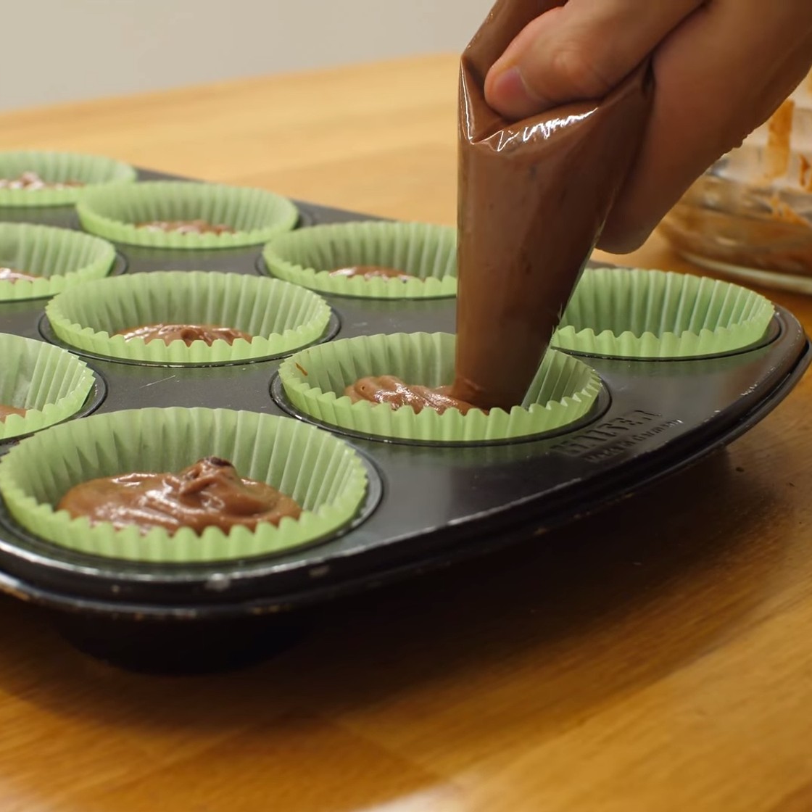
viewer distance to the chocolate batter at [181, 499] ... 386 mm
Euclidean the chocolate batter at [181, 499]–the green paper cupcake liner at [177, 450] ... 37 mm
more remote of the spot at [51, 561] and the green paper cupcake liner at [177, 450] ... the green paper cupcake liner at [177, 450]
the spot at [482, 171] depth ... 392 mm
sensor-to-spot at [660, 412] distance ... 428 mm
